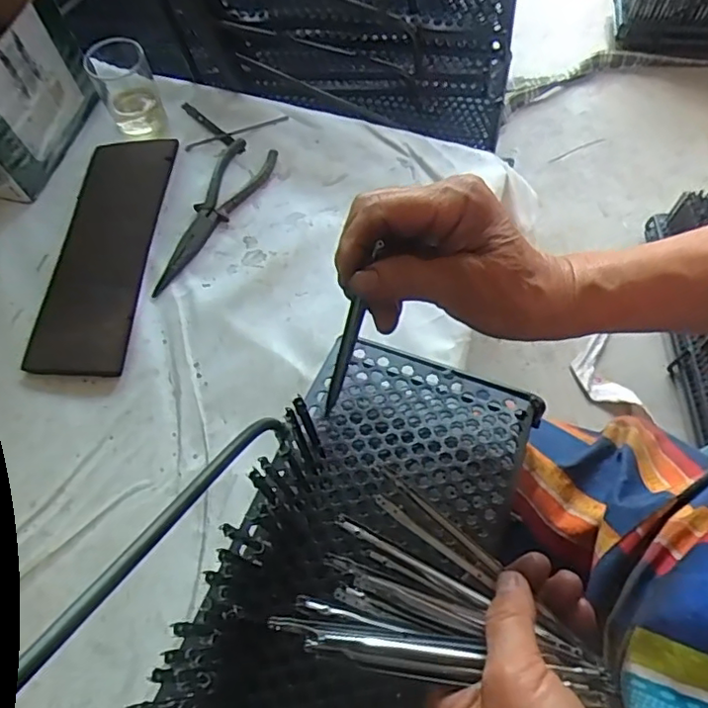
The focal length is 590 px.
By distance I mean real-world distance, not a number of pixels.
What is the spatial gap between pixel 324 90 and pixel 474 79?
184 mm

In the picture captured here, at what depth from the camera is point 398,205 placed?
274mm

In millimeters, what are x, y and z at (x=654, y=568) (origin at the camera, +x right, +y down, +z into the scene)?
(179, 128, 353)

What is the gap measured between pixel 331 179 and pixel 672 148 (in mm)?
1084

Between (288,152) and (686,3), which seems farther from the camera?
(686,3)

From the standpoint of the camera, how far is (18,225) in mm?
577

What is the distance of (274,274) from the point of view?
531mm

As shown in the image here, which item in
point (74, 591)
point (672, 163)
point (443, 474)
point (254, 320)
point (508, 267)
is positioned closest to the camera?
point (508, 267)

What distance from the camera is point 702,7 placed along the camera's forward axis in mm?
1382

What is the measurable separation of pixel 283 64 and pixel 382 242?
1.721ft

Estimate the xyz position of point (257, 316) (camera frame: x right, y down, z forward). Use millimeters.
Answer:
(-84, -32, 513)

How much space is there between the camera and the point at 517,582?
0.282m

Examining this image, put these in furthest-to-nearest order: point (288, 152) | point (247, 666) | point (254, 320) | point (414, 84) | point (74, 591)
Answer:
point (414, 84), point (288, 152), point (254, 320), point (74, 591), point (247, 666)

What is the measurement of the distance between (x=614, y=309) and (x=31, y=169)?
552 mm

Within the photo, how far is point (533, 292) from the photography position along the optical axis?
281 mm

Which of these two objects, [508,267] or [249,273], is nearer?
[508,267]

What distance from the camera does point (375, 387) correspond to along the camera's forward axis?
0.392 metres

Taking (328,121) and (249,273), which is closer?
(249,273)

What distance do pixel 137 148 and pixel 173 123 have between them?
0.169 ft

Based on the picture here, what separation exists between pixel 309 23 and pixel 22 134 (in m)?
0.314

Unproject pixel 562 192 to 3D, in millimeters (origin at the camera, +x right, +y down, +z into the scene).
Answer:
(458, -355, 1298)

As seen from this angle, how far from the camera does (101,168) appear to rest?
1.932 feet

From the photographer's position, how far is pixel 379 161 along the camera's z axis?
589 mm
